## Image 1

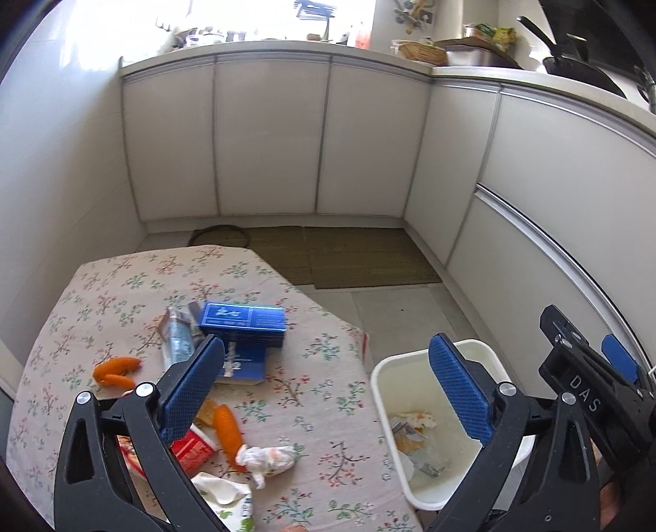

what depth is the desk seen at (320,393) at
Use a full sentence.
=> The distance from the camera to the desk seen at (320,393) is 0.276 m.
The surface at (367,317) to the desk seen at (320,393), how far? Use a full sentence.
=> From the surface at (367,317) to the desk seen at (320,393) it is 0.468 m.
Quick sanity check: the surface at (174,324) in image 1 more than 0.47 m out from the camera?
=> No.
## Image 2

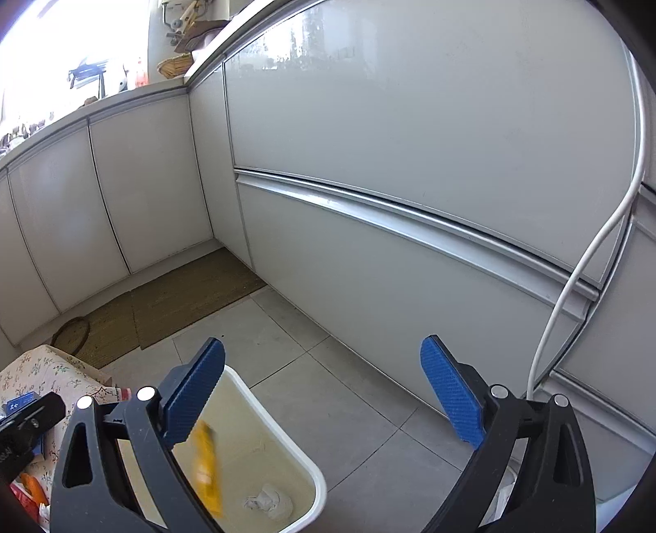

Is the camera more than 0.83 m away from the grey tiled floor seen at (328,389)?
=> No.
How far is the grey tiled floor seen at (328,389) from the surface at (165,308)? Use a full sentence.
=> Going straight from the grey tiled floor seen at (328,389) to the surface at (165,308) covers 0.622 m.
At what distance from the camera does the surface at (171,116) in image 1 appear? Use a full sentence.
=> Looking through the camera, the surface at (171,116) in image 1 is about 0.659 m away.
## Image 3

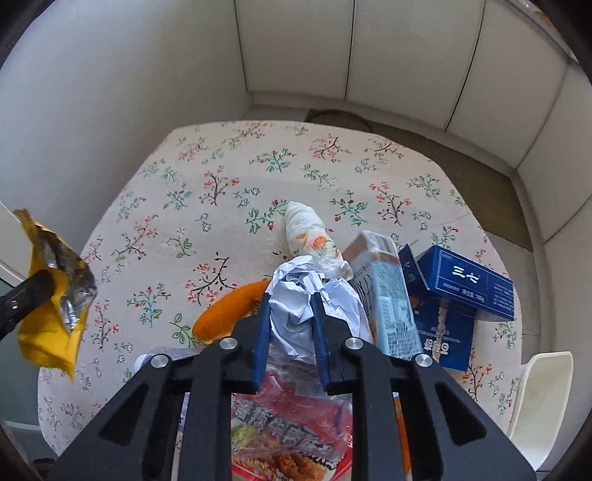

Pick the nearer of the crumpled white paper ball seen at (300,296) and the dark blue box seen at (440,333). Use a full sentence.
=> Of the crumpled white paper ball seen at (300,296) and the dark blue box seen at (440,333), the one in front from the camera's view is the crumpled white paper ball.
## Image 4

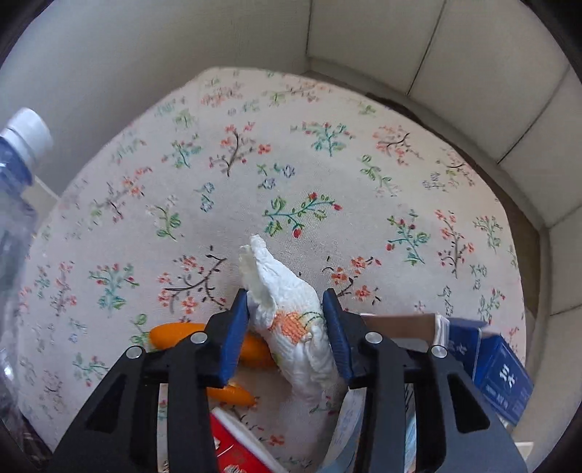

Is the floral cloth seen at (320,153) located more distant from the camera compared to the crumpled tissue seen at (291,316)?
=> Yes.
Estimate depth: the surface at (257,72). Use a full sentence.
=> The surface at (257,72) has a depth from the camera of 0.237 m.
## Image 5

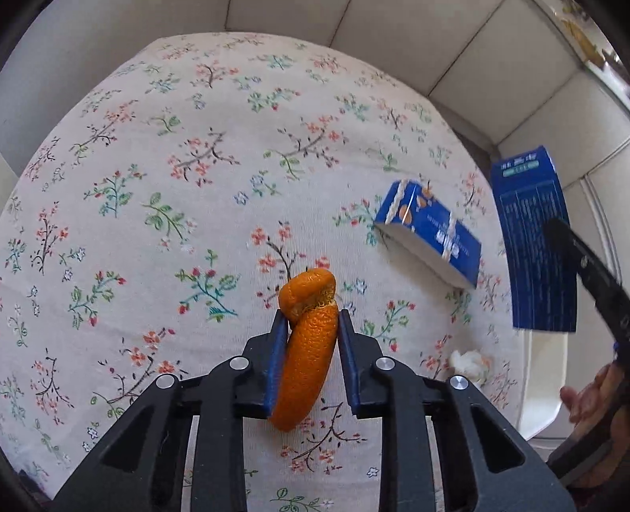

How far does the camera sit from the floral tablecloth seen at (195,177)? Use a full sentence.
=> The floral tablecloth seen at (195,177) has a depth from the camera of 0.154 m.
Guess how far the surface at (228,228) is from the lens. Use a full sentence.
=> The z-distance from the camera to the surface at (228,228) is 0.150 m.
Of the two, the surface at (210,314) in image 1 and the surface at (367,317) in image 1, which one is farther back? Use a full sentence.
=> Checking the surface at (210,314) in image 1 against the surface at (367,317) in image 1, the farther from the camera turns out to be the surface at (367,317) in image 1.
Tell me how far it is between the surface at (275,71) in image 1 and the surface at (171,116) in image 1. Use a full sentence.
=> The straight-line distance between the surface at (275,71) in image 1 and the surface at (171,116) in image 1 is 0.404 m.
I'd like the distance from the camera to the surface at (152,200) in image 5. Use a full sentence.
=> The range from the camera to the surface at (152,200) in image 5 is 0.139 m.
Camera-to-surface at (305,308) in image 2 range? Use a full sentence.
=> The surface at (305,308) in image 2 is at a depth of 0.591 m.
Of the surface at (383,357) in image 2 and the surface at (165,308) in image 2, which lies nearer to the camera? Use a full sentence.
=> Of the surface at (165,308) in image 2 and the surface at (383,357) in image 2, the one nearer the lens is the surface at (383,357) in image 2.
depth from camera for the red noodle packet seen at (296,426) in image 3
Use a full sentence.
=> From where the picture was taken, the red noodle packet seen at (296,426) in image 3 is about 0.109 m away.
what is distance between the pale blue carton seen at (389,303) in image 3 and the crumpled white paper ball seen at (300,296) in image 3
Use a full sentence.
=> The segment joining the pale blue carton seen at (389,303) in image 3 and the crumpled white paper ball seen at (300,296) in image 3 has a length of 0.059 m.
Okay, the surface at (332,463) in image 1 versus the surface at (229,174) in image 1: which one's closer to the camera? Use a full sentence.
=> Between the surface at (332,463) in image 1 and the surface at (229,174) in image 1, the one that comes first in depth is the surface at (332,463) in image 1.
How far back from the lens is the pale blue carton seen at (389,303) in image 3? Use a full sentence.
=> Looking through the camera, the pale blue carton seen at (389,303) in image 3 is about 0.128 m away.
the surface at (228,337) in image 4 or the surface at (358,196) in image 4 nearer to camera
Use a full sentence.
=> Between the surface at (228,337) in image 4 and the surface at (358,196) in image 4, the one more in the foreground is the surface at (228,337) in image 4.
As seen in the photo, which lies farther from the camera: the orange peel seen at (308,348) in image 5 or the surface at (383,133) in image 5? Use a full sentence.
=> Looking at the orange peel seen at (308,348) in image 5 and the surface at (383,133) in image 5, the one further back is the surface at (383,133) in image 5.
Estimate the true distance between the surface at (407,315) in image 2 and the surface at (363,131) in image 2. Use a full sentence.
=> The 3D distance between the surface at (407,315) in image 2 and the surface at (363,131) in image 2 comes to 0.250 m.
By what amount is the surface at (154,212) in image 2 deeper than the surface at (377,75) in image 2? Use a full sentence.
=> The front-to-back separation from the surface at (377,75) in image 2 back to the surface at (154,212) in image 2 is 0.567 m.
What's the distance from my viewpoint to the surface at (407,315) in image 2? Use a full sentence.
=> The surface at (407,315) in image 2 lies at roughly 0.337 m from the camera.
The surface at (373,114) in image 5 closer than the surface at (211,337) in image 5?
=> No.
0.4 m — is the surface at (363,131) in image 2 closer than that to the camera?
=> Yes.
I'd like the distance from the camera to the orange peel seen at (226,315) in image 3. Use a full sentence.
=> From the lens, the orange peel seen at (226,315) in image 3 is about 0.172 m away.
